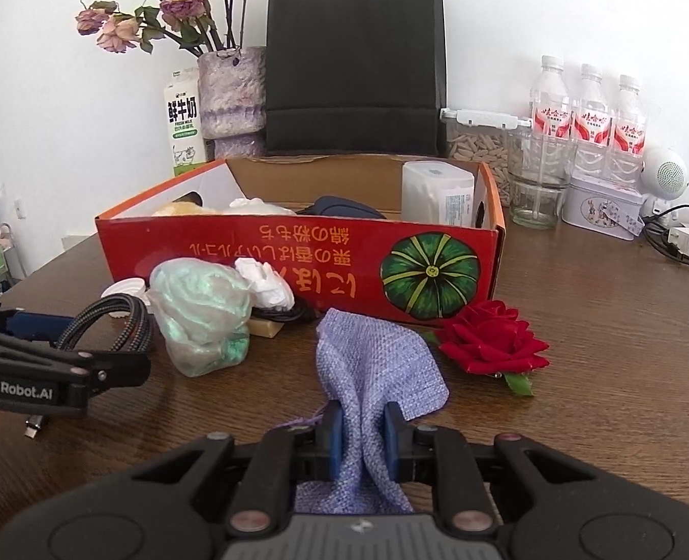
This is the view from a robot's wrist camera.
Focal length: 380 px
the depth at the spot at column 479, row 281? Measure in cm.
21.3 cm
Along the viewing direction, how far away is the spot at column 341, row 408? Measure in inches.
5.1 in
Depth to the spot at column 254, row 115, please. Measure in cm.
54.8 cm
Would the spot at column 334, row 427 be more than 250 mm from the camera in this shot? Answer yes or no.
No
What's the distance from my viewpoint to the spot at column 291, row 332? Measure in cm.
24.3 cm
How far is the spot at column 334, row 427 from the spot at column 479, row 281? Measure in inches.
5.6 in
